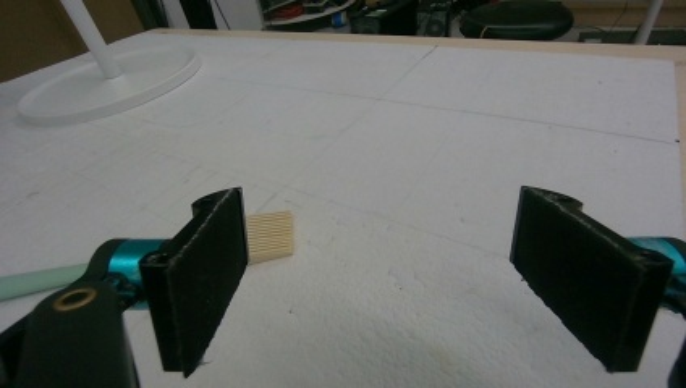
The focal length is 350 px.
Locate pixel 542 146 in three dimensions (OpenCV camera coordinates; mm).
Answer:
(124, -29, 217)

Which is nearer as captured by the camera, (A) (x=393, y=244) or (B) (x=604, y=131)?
(A) (x=393, y=244)

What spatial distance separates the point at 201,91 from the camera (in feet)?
1.241

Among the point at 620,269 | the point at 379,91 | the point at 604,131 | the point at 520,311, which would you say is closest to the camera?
the point at 620,269

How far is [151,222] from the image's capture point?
218mm

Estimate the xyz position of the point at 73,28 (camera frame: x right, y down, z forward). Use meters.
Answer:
(-1.231, -0.757, 1.597)

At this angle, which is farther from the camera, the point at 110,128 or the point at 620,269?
the point at 110,128

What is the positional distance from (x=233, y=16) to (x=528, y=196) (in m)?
2.694

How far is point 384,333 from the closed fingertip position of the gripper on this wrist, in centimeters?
5.7

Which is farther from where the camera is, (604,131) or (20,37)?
(20,37)

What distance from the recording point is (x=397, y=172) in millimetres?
219

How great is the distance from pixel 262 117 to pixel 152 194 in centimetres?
11.3

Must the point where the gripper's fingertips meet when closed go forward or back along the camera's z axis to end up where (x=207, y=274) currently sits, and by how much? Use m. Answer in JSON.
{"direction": "back", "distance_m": 0.036}

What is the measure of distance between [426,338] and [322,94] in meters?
0.245

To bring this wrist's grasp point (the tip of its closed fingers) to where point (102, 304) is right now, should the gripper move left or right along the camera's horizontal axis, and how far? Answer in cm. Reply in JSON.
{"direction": "left", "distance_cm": 4.7}

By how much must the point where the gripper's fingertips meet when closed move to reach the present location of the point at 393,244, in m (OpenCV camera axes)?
(0.017, 0.019, 0.063)

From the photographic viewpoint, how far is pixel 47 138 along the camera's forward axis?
1.130 ft

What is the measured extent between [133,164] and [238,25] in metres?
2.491

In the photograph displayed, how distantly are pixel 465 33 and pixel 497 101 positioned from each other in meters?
0.975

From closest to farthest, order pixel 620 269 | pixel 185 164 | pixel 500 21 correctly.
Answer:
pixel 620 269 < pixel 185 164 < pixel 500 21

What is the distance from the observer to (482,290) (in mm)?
148

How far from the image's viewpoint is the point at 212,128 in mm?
304

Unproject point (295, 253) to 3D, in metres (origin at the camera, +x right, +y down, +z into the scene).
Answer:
(-0.024, 0.031, 0.181)

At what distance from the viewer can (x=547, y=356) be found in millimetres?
124

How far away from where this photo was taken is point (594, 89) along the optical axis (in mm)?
261

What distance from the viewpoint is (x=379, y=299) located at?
152mm

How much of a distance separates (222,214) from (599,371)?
0.133 m
